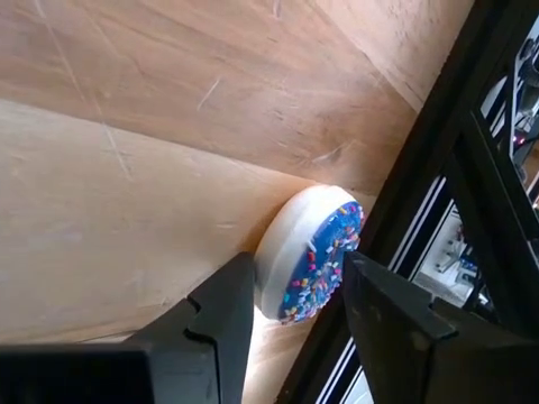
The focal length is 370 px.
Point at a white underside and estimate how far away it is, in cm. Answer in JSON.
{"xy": [272, 260], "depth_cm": 10.8}
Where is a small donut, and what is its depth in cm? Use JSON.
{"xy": [309, 240], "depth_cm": 10.9}
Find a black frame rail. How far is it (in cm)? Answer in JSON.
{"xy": [430, 226], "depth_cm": 18.4}
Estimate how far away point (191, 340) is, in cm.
5.8
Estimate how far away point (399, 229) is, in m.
0.18
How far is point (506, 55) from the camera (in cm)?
16.0
